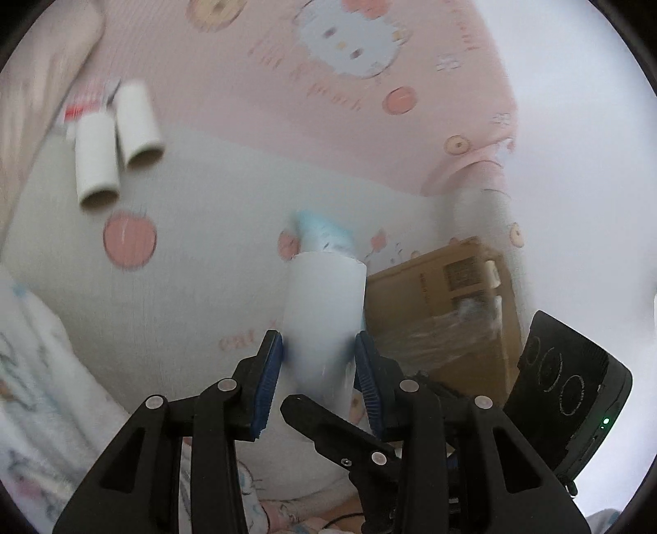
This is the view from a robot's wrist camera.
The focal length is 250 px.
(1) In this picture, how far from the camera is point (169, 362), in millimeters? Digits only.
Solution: 172
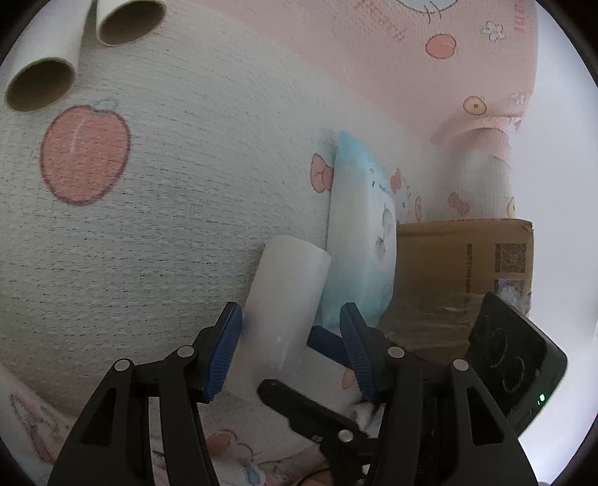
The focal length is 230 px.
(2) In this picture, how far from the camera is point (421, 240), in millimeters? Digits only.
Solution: 216
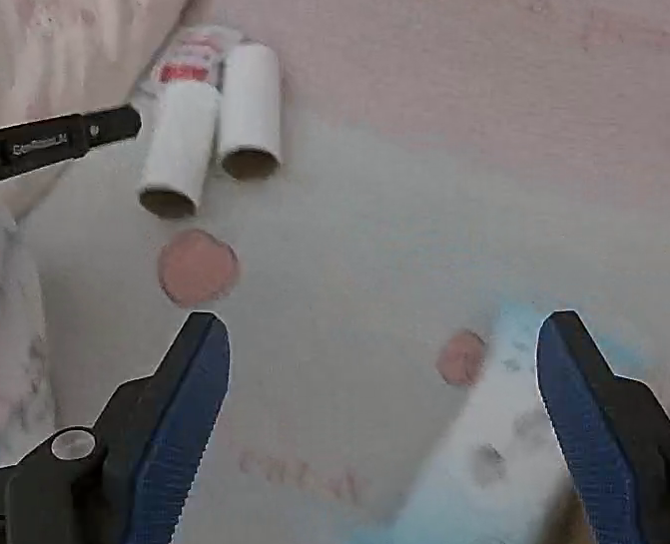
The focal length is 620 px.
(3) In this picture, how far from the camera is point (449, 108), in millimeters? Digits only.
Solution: 441
